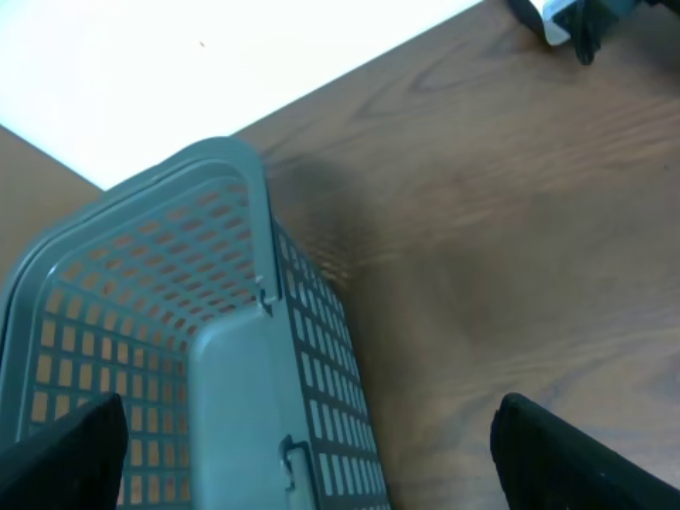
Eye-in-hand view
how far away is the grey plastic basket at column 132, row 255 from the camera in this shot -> 465 millimetres.
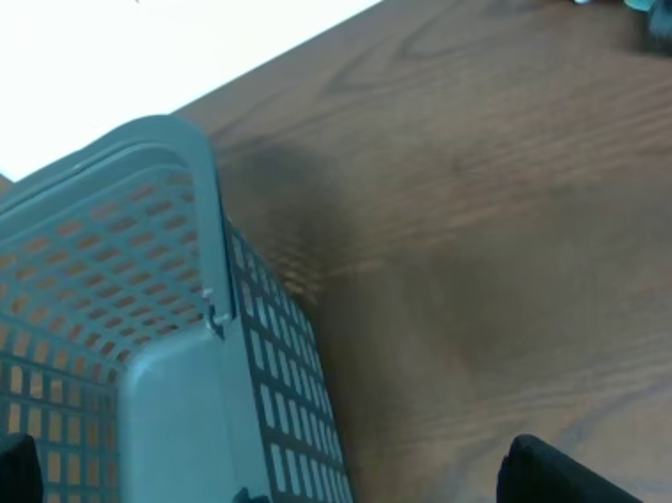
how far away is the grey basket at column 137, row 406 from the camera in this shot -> 590 millimetres.
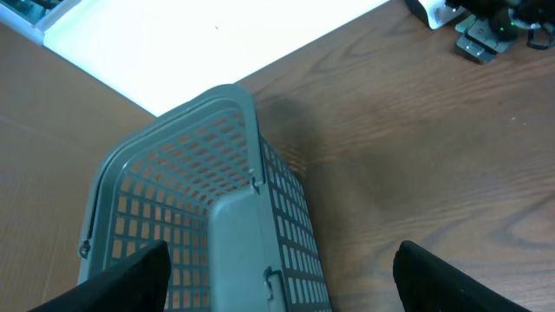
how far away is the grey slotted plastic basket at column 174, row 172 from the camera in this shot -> 519 millimetres.
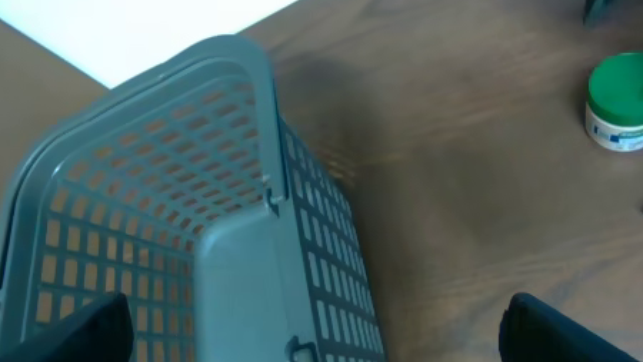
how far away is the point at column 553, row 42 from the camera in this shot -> 544 millimetres.
